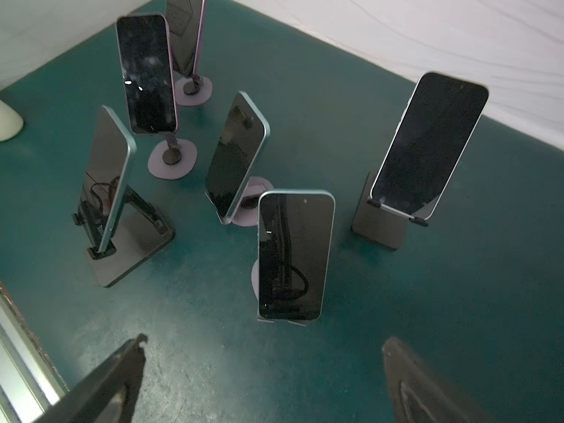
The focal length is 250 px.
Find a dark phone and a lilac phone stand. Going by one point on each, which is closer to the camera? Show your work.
Dark phone: at (143, 31), depth: about 33.5 cm
Lilac phone stand: at (174, 154), depth: about 42.6 cm
Comparison: 33.5 < 42.6
Answer: dark phone
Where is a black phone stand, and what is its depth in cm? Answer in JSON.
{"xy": [377, 224], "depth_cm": 36.1}
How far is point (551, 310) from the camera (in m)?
0.31
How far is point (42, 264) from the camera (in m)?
0.35
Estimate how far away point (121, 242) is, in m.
0.36
